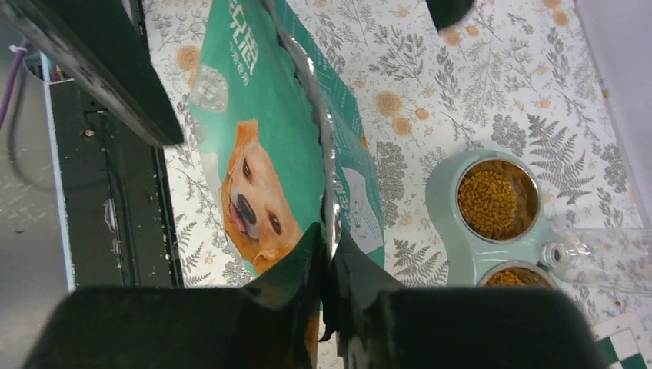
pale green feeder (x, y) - (445, 191)
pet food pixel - (496, 201)
